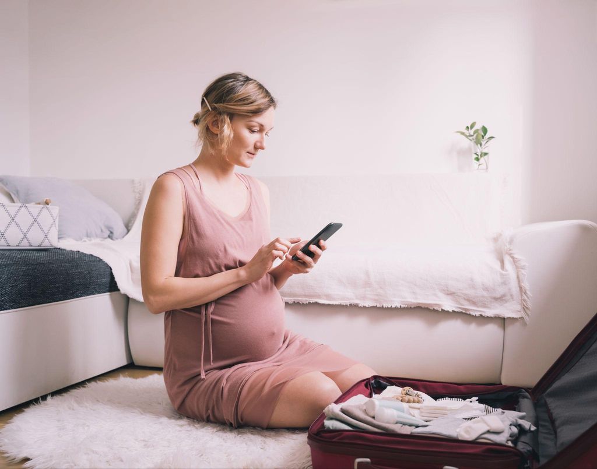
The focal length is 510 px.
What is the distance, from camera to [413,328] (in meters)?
1.75

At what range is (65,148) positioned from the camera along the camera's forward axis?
339cm

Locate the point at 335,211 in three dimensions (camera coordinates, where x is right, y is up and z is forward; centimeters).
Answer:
(19, 12, 254)

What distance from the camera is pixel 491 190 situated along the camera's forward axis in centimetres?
242

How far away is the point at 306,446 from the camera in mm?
1190

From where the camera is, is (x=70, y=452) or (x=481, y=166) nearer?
(x=70, y=452)

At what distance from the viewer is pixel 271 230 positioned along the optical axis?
8.46ft

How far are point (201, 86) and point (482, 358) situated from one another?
2.31 meters

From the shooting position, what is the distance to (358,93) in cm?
289

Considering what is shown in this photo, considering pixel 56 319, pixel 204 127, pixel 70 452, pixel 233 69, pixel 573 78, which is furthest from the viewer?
pixel 233 69

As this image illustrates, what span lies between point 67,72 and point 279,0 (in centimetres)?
151

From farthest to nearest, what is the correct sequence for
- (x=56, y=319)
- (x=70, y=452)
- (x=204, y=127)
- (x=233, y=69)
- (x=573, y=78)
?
(x=233, y=69) → (x=573, y=78) → (x=56, y=319) → (x=204, y=127) → (x=70, y=452)

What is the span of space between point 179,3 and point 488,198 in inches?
87.1

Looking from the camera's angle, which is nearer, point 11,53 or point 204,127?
point 204,127

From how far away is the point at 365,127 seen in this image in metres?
2.88

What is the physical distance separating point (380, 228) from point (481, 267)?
0.80m

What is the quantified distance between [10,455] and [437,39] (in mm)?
2659

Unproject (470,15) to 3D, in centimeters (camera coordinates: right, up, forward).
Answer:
(93, 118, 273)

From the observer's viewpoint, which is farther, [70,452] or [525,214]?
[525,214]

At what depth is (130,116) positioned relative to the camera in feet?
10.7

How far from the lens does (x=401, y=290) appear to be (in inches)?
68.8

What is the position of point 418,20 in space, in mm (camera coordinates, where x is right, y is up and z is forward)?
(661, 1184, 2797)

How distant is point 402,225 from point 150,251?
148 centimetres
